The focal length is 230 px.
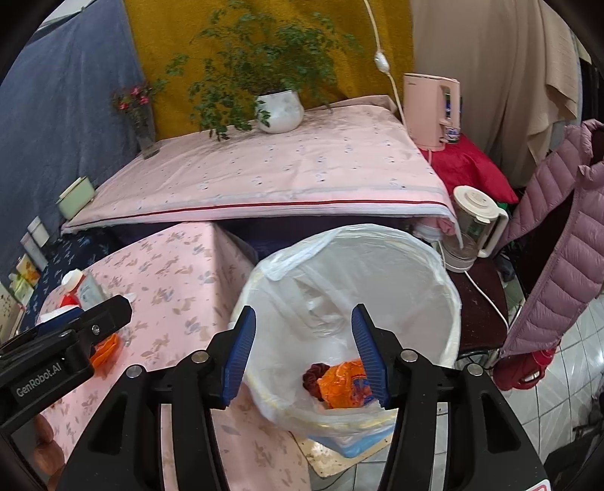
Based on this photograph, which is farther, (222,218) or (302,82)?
(302,82)

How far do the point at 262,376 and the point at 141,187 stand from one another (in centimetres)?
69.9

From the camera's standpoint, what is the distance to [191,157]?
2.185 feet

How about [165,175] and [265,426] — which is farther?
[165,175]

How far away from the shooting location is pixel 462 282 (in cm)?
53.5

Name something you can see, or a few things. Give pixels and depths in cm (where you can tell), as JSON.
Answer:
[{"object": "crumpled orange wrapper", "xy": [341, 385], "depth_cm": 33.3}, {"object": "trash bin", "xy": [449, 286], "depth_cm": 22.4}, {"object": "pink puffer jacket", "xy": [561, 243]}]

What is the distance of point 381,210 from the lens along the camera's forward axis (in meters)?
0.339

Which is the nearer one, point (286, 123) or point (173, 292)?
point (173, 292)

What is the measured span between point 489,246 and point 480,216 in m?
0.173

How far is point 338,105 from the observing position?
784 millimetres

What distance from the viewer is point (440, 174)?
562 millimetres

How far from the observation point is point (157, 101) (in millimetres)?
831

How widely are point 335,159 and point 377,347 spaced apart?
0.447 metres

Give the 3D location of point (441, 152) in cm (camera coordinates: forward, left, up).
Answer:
(57.5, -41.9, 31.1)

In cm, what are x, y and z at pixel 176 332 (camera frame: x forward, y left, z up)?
(25.6, 16.3, -10.1)

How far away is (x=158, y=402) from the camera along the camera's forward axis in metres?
0.060

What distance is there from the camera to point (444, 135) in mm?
567

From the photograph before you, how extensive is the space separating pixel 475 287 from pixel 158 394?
697 millimetres
